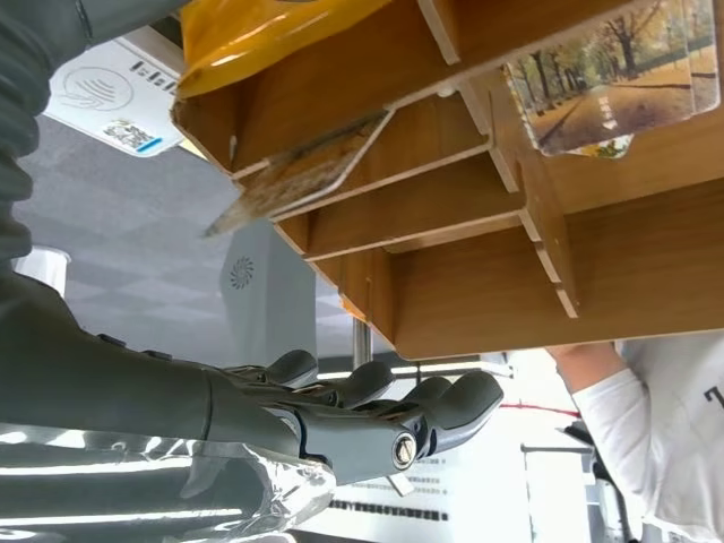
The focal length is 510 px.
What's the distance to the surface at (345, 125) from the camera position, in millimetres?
167mm.
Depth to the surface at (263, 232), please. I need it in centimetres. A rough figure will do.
143cm.
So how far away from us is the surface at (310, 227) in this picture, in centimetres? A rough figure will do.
24cm.
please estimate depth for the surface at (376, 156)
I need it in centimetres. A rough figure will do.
18cm.
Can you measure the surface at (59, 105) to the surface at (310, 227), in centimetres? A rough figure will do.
14cm.
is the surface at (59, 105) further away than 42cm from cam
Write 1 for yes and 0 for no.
0
